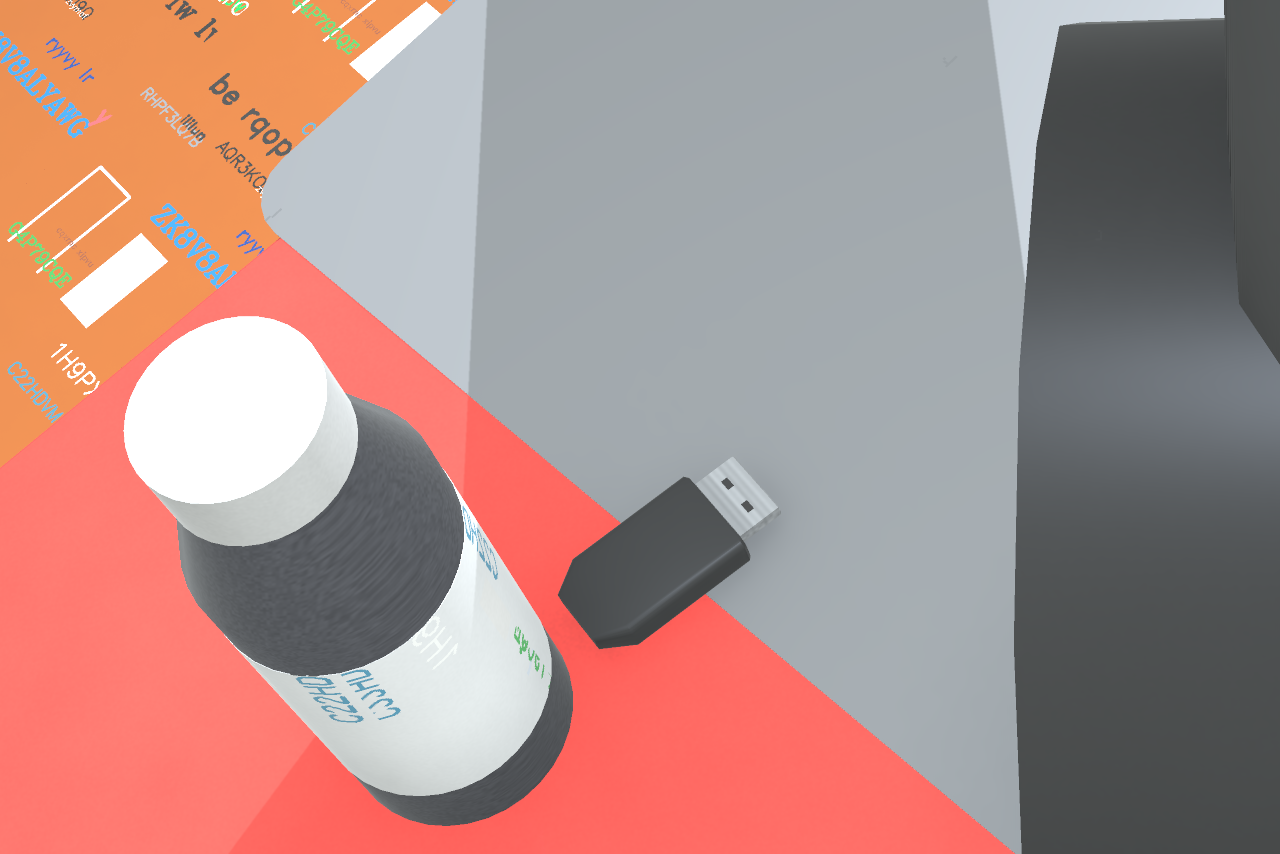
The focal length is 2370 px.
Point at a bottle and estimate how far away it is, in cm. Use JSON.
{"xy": [349, 572], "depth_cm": 34.1}
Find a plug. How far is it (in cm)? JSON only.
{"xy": [666, 556], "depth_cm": 42.0}
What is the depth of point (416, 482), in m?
0.349
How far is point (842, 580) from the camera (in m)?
0.418
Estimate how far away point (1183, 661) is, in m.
0.204
